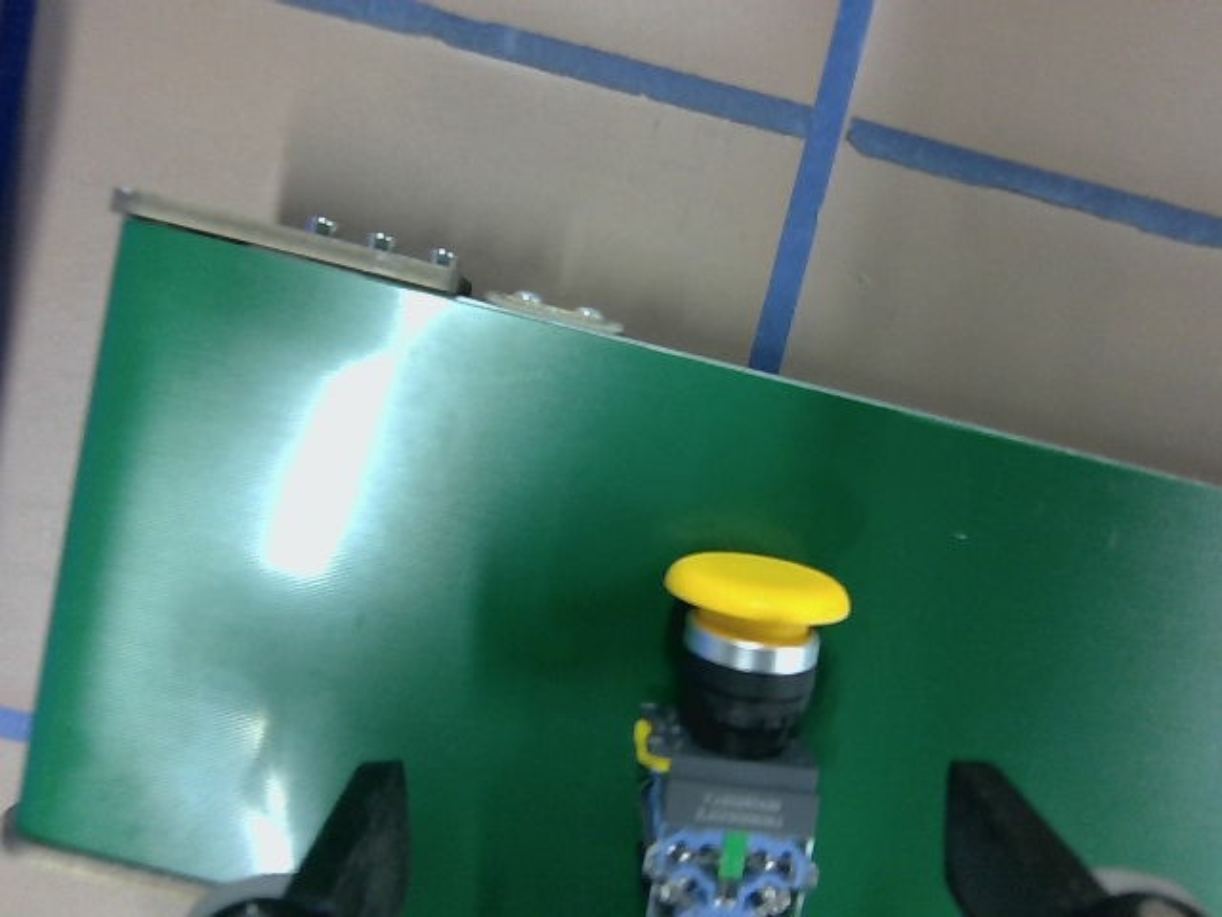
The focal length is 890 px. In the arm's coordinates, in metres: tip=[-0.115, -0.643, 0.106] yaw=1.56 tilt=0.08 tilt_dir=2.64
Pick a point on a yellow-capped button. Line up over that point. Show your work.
Yellow-capped button: at (749, 597)
Going straight down, the gripper lands at: (662, 692)
Error right in the picture ≈ 0.019 m
Error up in the picture ≈ 0.025 m
Picture right, in the arm's axes = (cos(yaw), sin(yaw)) = (cos(1.56), sin(1.56)) = (0.011, 1.000)
Picture up, in the arm's axes = (-sin(yaw), cos(yaw)) = (-1.000, 0.011)
Move = error right · picture right + error up · picture up = 0.019 · (0.011, 1.000) + 0.025 · (-1.000, 0.011) = (-0.025, 0.019) m
New position = tip + move = (-0.115, -0.643) + (-0.025, 0.019) = (-0.140, -0.624) m
Distance to move = √((-0.025)² + 0.019²) = 0.031 m
Lined up before moving (within 0.02 m)? 0.031 ≥ 0.02, so no
